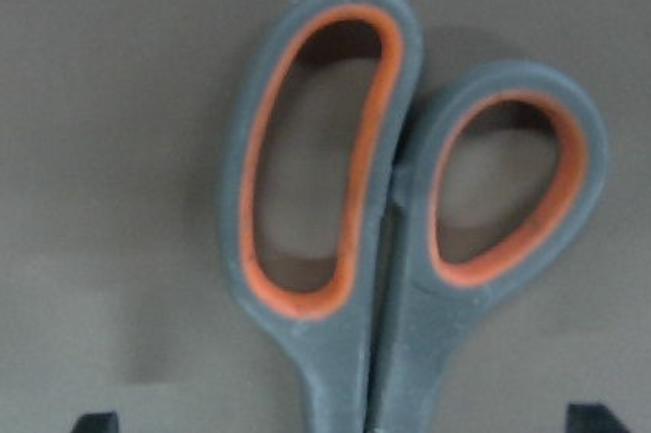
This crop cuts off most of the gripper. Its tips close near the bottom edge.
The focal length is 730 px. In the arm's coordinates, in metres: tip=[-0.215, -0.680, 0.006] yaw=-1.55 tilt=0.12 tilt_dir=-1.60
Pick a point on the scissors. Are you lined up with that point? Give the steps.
Scissors: at (375, 378)
Going straight down, the gripper lands at: (338, 423)
Offset right in the image ≈ 0.008 m
Offset up in the image ≈ 0.011 m
Image right, in the arm's axes = (cos(yaw), sin(yaw)) = (cos(-1.55), sin(-1.55)) = (0.021, -1.000)
Image up, in the arm's axes = (-sin(yaw), cos(yaw)) = (1.000, 0.021)
Move = offset right × image right + offset up × image up = 0.008 × (0.021, -1.000) + 0.011 × (1.000, 0.021) = (0.011, -0.008) m
Goal = tip + move = (-0.215, -0.680) + (0.011, -0.008) = (-0.204, -0.688) m
Length of the move = √(0.011² + (-0.008)²) = 0.014 m
Lined up (within 0.02 m)? 0.014 < 0.02, so yes
